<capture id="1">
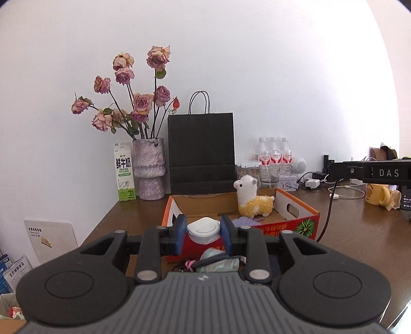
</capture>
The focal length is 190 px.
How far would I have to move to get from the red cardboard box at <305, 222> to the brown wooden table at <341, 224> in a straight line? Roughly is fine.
19 cm
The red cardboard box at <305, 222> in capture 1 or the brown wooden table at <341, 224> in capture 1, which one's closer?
the red cardboard box
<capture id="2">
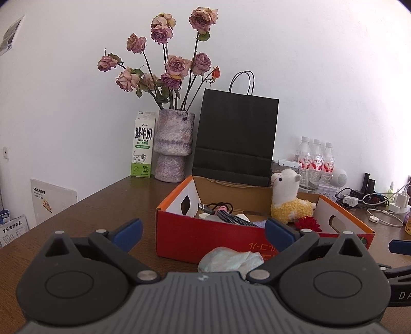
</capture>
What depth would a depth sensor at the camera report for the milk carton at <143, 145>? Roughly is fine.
64 cm
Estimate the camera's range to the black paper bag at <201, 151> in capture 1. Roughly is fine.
73 cm
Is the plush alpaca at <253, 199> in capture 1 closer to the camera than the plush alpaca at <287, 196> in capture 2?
nope
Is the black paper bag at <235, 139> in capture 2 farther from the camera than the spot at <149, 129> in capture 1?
nope
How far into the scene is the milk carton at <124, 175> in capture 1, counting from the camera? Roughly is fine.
72 cm
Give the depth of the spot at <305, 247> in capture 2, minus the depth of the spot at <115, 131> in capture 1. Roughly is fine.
-56 cm
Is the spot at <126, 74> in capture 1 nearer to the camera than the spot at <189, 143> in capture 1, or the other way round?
the spot at <126, 74> in capture 1
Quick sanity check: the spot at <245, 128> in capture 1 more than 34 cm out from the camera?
yep
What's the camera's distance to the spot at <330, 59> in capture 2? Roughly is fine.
62 cm
